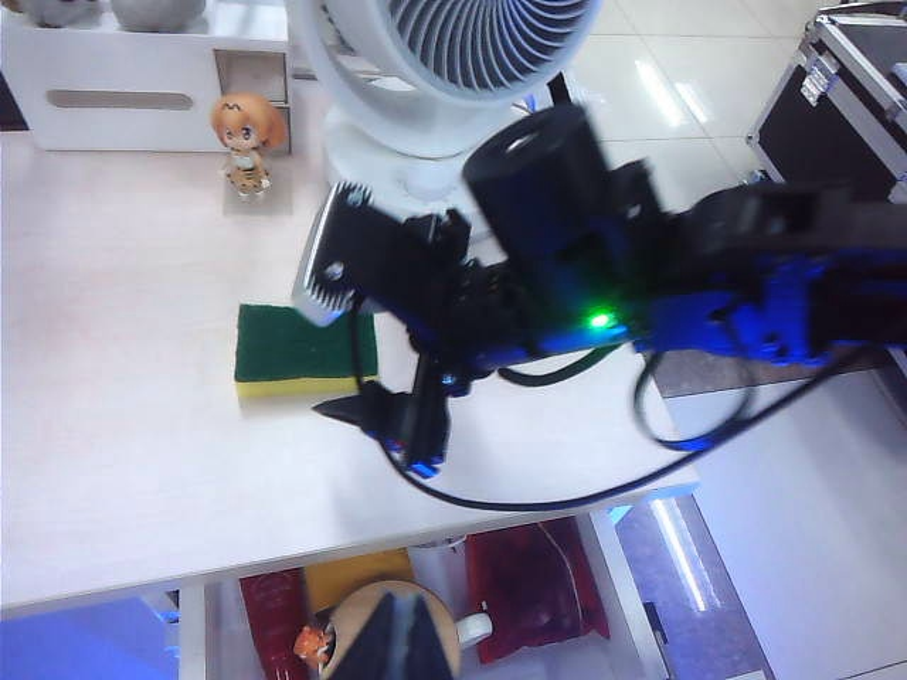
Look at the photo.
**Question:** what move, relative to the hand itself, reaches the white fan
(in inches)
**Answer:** Right by 0.1 inches, up by 1.3 inches and forward by 17.2 inches

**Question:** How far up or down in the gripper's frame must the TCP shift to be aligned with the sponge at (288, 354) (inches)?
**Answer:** Down by 6.3 inches

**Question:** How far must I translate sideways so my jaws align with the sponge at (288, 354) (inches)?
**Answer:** Left by 4.9 inches

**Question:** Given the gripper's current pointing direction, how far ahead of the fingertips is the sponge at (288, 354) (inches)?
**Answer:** 13.6 inches

